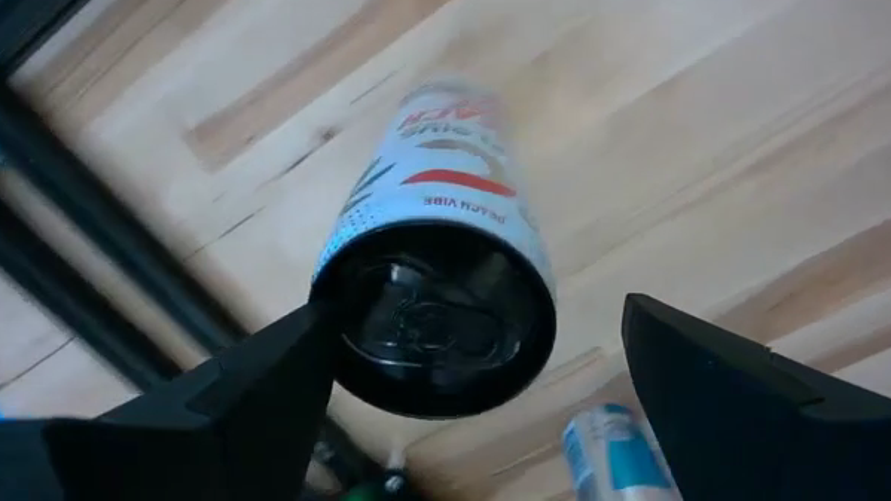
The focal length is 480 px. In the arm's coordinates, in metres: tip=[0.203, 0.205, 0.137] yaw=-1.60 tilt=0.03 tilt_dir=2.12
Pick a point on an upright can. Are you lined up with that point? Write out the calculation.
Upright can: pixel (433, 287)
Where the gripper would land: (481, 321)
Offset right in the picture ≈ -0.010 m
Offset up in the picture ≈ 0.011 m
Picture right, in the arm's axes = (cos(yaw), sin(yaw)) = (cos(-1.60), sin(-1.60)) = (-0.029, -1.000)
Picture up, in the arm's axes = (-sin(yaw), cos(yaw)) = (1.000, -0.029)
Move = offset right × picture right + offset up × picture up = -0.010 × (-0.029, -1.000) + 0.011 × (1.000, -0.029) = (0.011, 0.010) m
Goal = tip + move = (0.203, 0.205) + (0.011, 0.010) = (0.214, 0.215) m
Length of the move = √(0.011² + 0.010²) = 0.015 m
Lined up (within 0.02 m)? 0.015 < 0.02, so yes
